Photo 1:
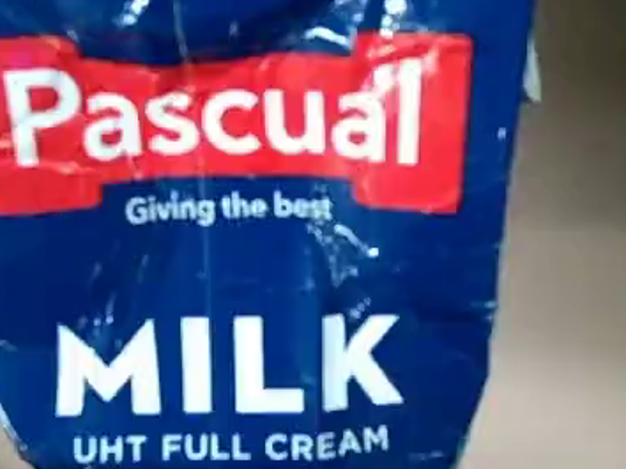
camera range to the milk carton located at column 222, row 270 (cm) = 7.2
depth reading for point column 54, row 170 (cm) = 7.0
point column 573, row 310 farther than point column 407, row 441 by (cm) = 31.1
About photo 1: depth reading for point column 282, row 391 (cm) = 7.6
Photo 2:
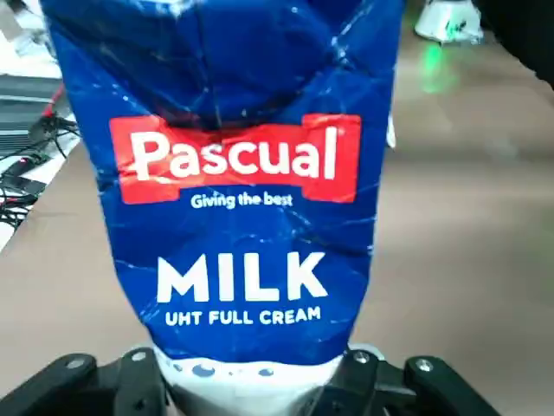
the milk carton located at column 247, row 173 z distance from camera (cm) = 6.9
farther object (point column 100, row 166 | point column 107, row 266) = point column 107, row 266
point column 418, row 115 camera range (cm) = 80.8
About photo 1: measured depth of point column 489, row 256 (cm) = 7.8
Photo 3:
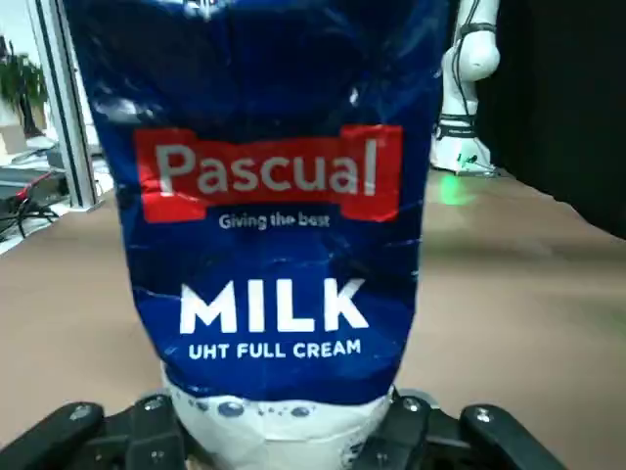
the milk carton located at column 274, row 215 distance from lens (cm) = 7.4
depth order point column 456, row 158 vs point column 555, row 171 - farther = point column 456, row 158
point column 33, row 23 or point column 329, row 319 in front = point column 329, row 319
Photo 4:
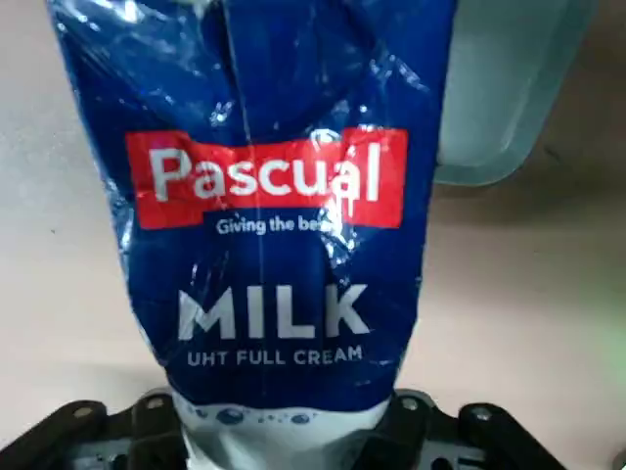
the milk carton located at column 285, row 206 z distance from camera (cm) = 7.1
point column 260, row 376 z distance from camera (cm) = 7.8
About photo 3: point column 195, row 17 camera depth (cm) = 6.1
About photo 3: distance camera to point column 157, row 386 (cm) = 37.7
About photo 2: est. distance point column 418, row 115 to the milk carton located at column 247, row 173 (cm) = 84.6
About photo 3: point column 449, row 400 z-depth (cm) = 37.9
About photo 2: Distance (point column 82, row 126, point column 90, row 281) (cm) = 52.5
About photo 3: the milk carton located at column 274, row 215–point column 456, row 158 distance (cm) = 127.5
